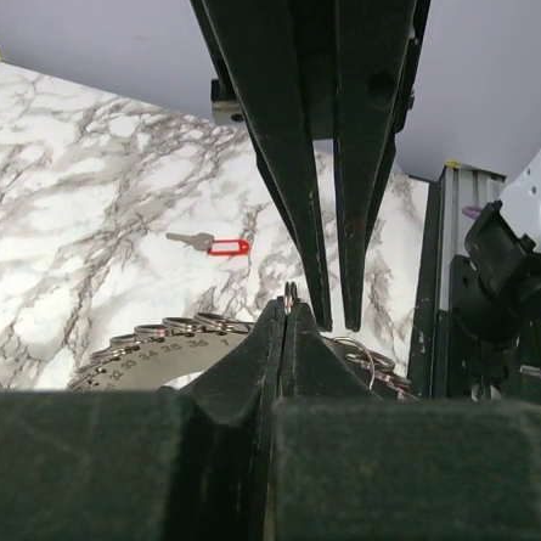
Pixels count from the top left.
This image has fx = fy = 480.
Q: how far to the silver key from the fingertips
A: About 39.5 cm from the silver key.
